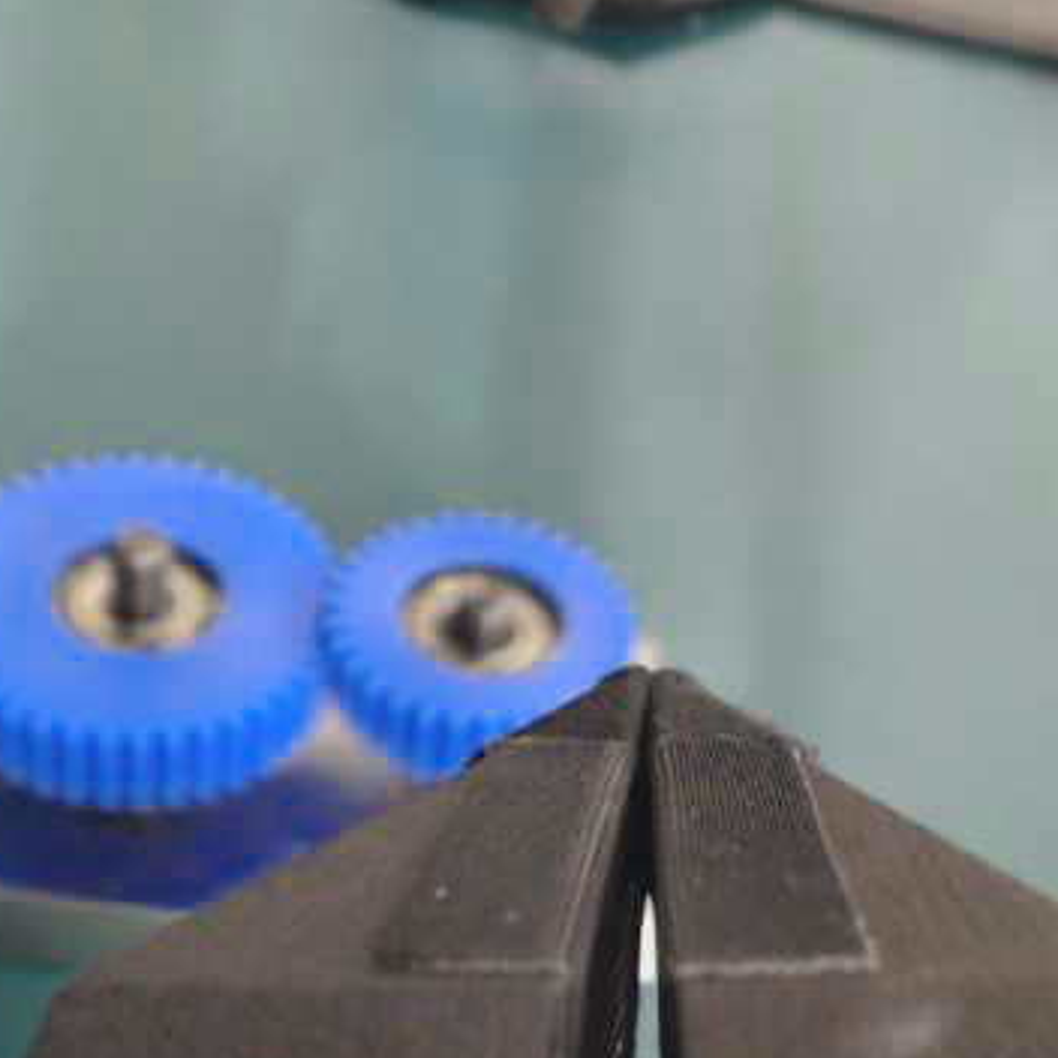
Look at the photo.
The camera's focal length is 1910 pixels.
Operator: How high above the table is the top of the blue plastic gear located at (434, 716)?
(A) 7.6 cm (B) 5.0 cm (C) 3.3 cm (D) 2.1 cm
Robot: A
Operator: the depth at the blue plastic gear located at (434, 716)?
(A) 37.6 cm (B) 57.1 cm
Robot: A
